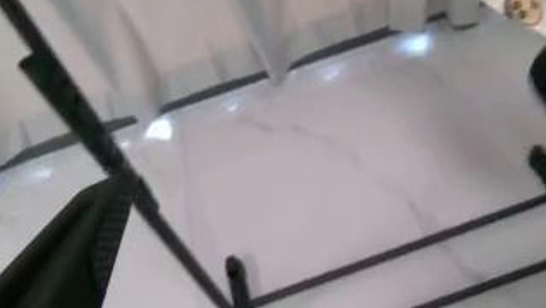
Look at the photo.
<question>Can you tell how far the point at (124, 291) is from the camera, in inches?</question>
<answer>51.2 in</answer>
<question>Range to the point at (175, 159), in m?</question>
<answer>1.560 m</answer>
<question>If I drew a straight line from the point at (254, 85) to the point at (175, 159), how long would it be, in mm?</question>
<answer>318 mm</answer>
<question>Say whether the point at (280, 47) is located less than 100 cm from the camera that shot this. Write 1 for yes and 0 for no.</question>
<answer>0</answer>
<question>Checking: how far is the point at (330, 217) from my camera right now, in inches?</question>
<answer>50.6 in</answer>
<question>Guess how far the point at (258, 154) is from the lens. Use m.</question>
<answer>1.486 m</answer>
